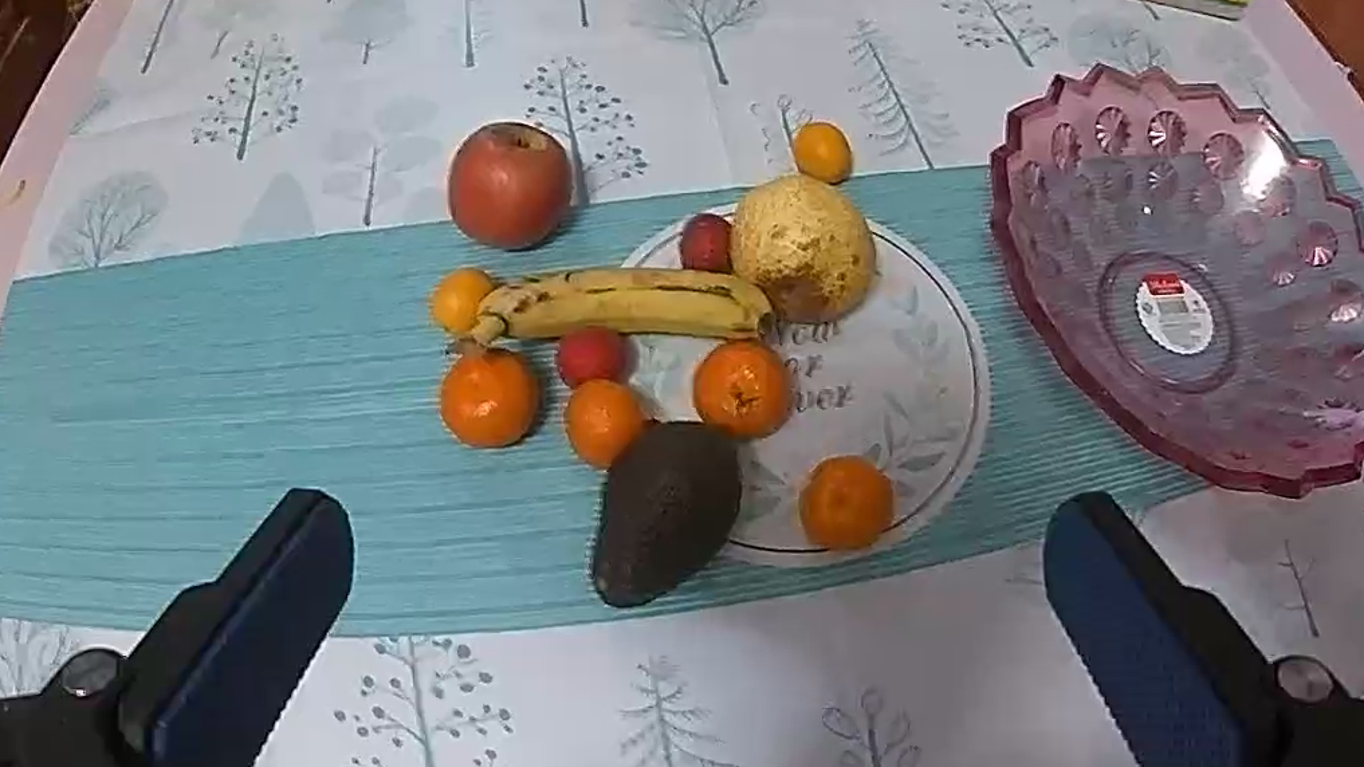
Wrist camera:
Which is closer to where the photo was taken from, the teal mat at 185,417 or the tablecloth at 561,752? The tablecloth
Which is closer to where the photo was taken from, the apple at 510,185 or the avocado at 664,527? The avocado
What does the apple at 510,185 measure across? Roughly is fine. 7cm
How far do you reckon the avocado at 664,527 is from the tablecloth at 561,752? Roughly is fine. 11cm
